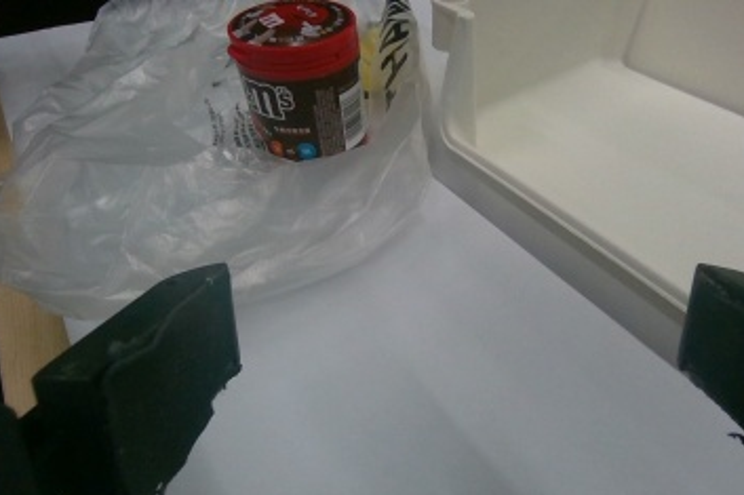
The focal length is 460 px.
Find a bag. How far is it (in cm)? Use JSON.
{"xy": [146, 194], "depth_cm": 20.2}
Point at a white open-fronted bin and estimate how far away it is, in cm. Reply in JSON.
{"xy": [654, 119], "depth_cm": 30.0}
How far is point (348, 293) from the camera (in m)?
0.205
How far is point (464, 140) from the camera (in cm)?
25.5
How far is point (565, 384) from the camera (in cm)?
17.9
